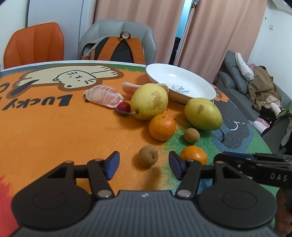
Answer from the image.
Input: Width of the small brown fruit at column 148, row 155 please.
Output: 0.028 m
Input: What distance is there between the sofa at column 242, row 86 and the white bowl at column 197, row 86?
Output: 1.751 m
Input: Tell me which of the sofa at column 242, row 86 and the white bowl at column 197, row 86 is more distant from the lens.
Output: the sofa
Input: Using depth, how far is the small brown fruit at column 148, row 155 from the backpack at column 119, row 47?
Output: 0.668 m
